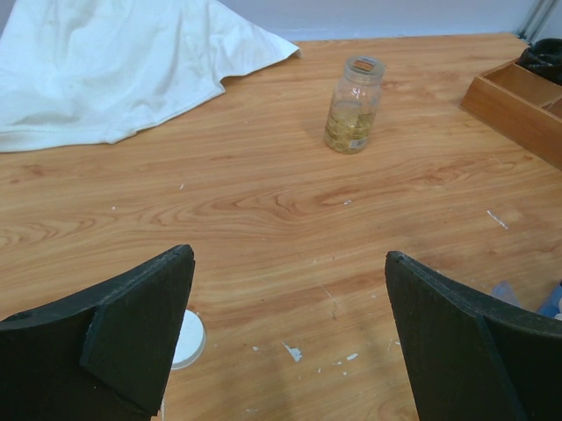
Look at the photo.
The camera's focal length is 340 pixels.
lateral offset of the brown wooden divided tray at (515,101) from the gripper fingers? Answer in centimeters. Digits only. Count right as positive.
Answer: +27.8
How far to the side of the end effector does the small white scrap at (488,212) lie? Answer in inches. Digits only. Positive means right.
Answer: +8.2
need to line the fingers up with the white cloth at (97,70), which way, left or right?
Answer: left
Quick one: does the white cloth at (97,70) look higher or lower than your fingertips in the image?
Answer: Higher.
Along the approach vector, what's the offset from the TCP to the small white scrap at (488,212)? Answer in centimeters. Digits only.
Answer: 15.2
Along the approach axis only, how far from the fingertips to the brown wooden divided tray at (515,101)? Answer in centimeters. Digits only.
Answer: 30.1
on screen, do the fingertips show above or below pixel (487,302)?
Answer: Above.
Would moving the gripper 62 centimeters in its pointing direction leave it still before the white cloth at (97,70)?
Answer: No.
